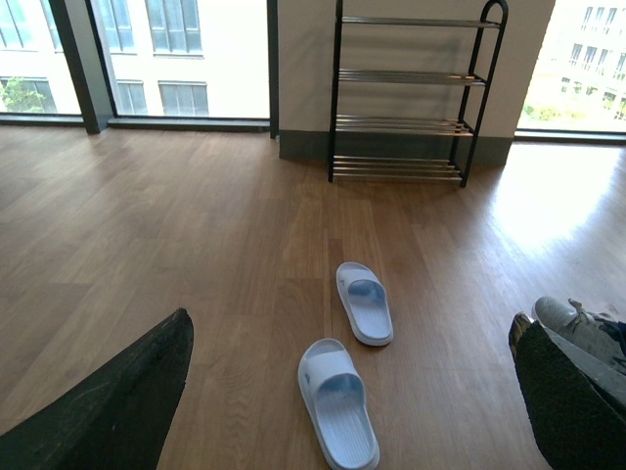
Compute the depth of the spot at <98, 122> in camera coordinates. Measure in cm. 187.5 cm or so.
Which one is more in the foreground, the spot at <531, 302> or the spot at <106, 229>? Looks like the spot at <531, 302>.
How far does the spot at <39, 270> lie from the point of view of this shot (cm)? 94.8 cm or so.
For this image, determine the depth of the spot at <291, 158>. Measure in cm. About 163.6 cm.
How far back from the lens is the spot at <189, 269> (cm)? About 95.6 cm from the camera.
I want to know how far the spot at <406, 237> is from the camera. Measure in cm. Estimated at 111.2 cm.
